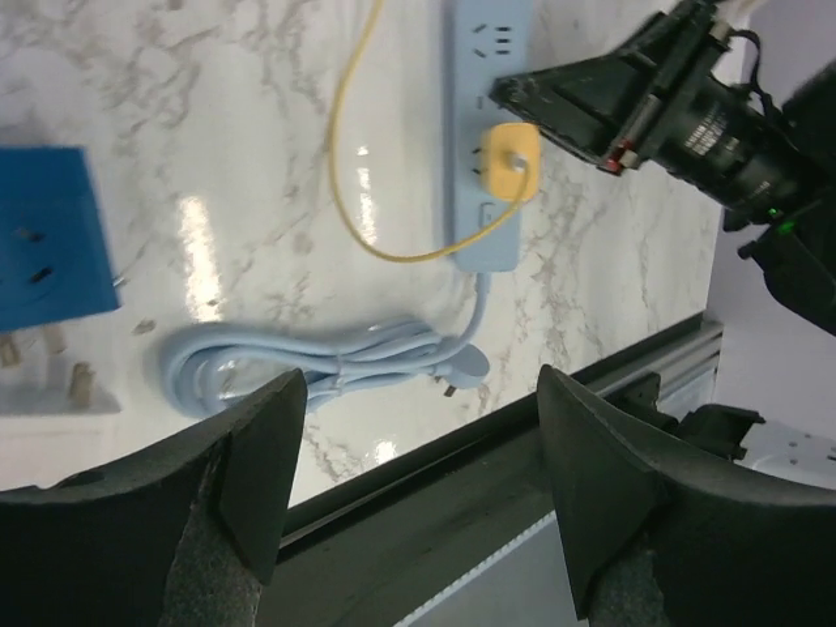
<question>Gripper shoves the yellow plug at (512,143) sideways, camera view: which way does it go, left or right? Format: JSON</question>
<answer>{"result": "right"}</answer>
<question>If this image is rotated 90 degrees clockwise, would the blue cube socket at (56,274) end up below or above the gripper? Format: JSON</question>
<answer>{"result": "above"}</answer>
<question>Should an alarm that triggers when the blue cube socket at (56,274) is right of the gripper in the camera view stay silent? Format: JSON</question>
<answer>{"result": "yes"}</answer>
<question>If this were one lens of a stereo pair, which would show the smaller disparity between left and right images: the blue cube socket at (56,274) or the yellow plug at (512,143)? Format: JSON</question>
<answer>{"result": "the yellow plug"}</answer>
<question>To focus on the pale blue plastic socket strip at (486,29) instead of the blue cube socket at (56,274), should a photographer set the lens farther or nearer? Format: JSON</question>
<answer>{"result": "farther"}</answer>
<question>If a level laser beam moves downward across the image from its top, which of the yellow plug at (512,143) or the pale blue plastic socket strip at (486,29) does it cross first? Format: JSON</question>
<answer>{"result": "the pale blue plastic socket strip"}</answer>
